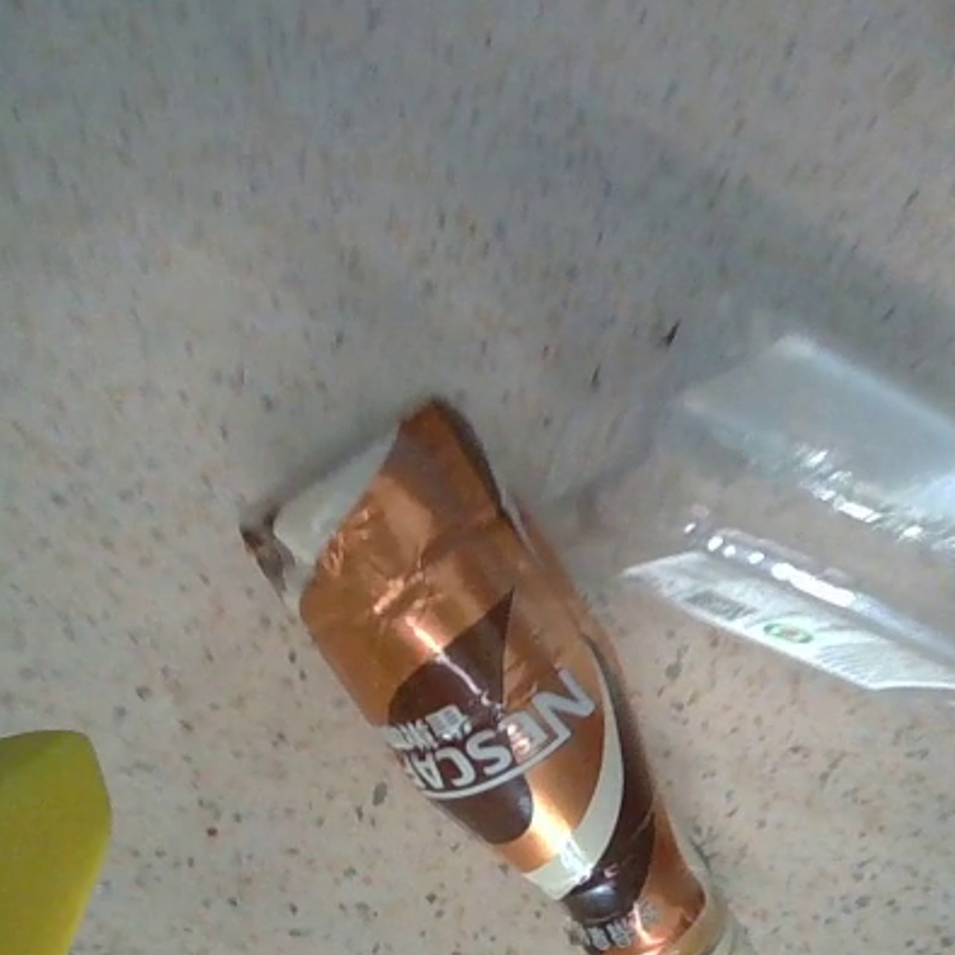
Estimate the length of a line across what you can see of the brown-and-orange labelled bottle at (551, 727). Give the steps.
Actual size: about 4.7 cm
Endpoints: (435, 804), (619, 683)
Size in pixels = sqrt((619 - 435)^2 + (804 - 683)^2) = 220 px
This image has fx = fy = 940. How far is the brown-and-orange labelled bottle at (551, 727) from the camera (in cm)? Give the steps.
Distance from the camera = focal length * actual size / size in pixels = 940 * 4.7 / 220 = 20.1 cm
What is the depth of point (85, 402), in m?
0.238
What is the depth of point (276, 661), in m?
0.239
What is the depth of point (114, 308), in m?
0.243
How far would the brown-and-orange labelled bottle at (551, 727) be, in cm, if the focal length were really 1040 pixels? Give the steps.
Distance from the camera = focal length * actual size / size in pixels = 1040 * 4.7 / 220 = 22.2 cm
